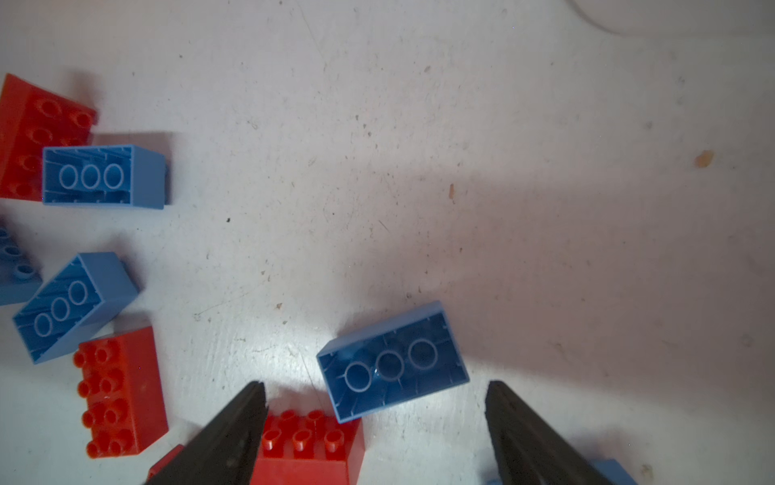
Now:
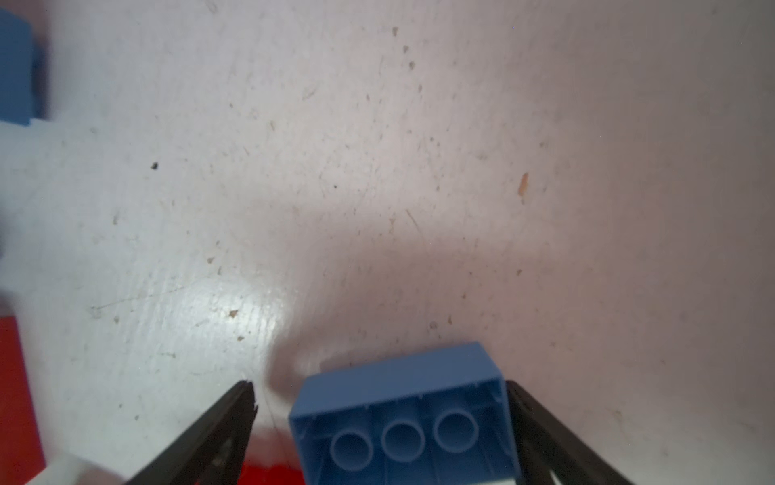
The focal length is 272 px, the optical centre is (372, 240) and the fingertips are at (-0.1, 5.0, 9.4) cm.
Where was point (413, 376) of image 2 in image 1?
[393, 325]
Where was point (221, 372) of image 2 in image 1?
[274, 348]
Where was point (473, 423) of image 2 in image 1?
[433, 347]
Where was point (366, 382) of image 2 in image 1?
[364, 334]
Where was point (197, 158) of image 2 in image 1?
[251, 211]
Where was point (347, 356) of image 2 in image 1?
[354, 325]
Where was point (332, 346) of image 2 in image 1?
[344, 318]
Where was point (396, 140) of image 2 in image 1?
[366, 179]
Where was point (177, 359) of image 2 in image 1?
[246, 342]
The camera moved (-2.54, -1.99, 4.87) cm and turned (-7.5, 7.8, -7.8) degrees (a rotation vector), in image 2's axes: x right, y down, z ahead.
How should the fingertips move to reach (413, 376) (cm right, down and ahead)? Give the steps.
Match in image 1: (393, 325)
Lens distortion: small
With the camera's turn undone = (393, 325) rotated by (7.5, -7.8, 7.8) degrees = (347, 287)
Disparity in y = 287 − 376 = -89 px
Pixels from centre = 287 − 240 = 47 px
Depth = (focal length × move down − pixels from centre × move ahead) ÷ disparity = (272 × (-1.99) − 47 × 4.87) ÷ (-89) = (-541.28 − 228.89) ÷ (-89) = -770.17 ÷ (-89) = 8.7 cm
Right of the camera ≈ 1.3 cm
Down from the camera ≈ 4.1 cm
From the fingertips = (right, down, depth) − fingertips = (1.3, 4.1, 8.7) − (-0.1, 5.0, 9.4) = (1.4, -0.9, -0.7) cm
If I closed now, would that point be between the fingertips? maybe
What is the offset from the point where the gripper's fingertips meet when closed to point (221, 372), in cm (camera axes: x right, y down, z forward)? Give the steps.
Match in image 1: (274, 348)
Lens distortion: small
With the camera's turn undone = (274, 348) rotated by (7.5, -7.8, 7.8) degrees = (223, 297)
Disparity in y = 297 − 372 = -75 px
Pixels from centre = 297 − 240 = 57 px
Depth = (focal length × move down − pixels from centre × move ahead) ÷ disparity = (272 × (-1.99) − 57 × 4.87) ÷ (-75) = (-541.28 − 277.59) ÷ (-75) = -818.87 ÷ (-75) = 10.9 cm
Right of the camera ≈ -6.1 cm
Down from the camera ≈ 4.9 cm
From the fingertips = (right, down, depth) − fingertips = (-6.1, 4.9, 10.9) − (-0.1, 5.0, 9.4) = (-6.0, -0.1, 1.5) cm
If I closed now, would that point be between the fingertips? no
